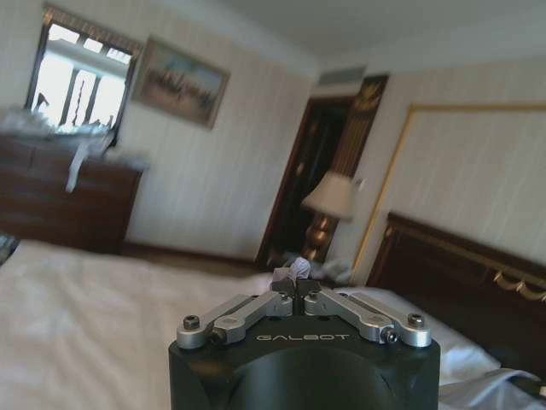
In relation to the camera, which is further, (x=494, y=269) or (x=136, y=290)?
(x=494, y=269)

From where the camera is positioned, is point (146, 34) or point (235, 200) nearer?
point (146, 34)

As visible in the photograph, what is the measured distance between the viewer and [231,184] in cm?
376.4

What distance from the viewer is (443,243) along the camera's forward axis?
2.048 meters

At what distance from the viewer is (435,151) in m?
2.292

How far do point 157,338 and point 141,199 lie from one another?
2.548 meters

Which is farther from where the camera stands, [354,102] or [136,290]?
[354,102]

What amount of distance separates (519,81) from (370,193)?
1.192 metres

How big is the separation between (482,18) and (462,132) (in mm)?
748

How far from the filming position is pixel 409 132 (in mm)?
2516

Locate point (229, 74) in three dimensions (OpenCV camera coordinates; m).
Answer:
(-0.470, -1.373, 3.436)

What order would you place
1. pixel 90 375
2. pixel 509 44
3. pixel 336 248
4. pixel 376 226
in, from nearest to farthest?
pixel 90 375 < pixel 509 44 < pixel 376 226 < pixel 336 248

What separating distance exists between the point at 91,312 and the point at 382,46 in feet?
9.947

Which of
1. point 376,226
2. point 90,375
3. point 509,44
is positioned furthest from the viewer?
point 376,226

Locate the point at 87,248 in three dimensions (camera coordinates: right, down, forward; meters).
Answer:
(-1.572, 0.330, 2.798)

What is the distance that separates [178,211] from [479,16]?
301.7 centimetres

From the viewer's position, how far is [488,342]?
173.1cm

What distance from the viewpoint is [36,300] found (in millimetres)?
1053

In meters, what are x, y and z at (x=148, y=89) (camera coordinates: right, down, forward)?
(-1.188, -1.118, 3.129)

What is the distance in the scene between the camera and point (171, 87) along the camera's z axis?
10.565 ft

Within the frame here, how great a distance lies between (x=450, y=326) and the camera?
6.292ft

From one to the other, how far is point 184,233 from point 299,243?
4.251 feet

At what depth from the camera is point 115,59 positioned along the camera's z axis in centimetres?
293.0
